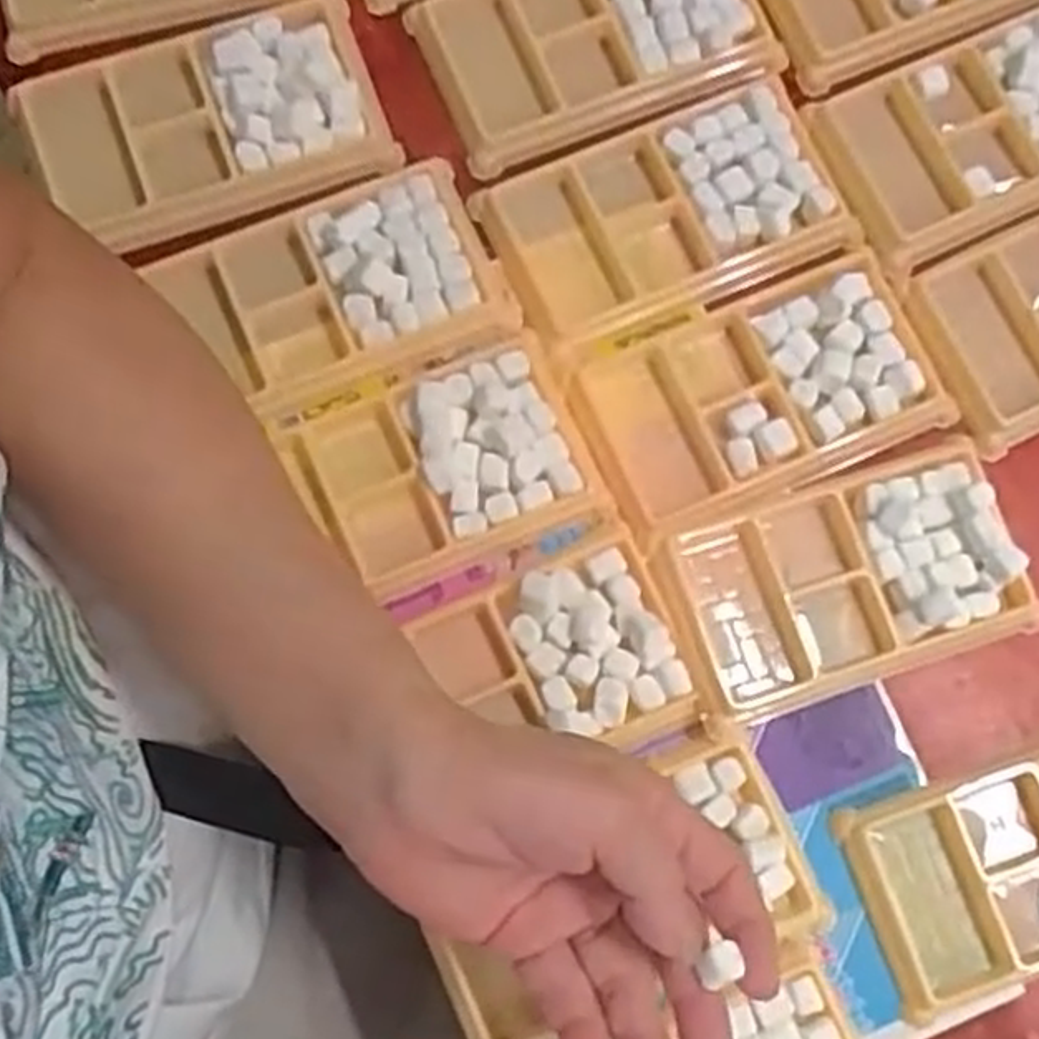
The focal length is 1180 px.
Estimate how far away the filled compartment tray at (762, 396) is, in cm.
45.6
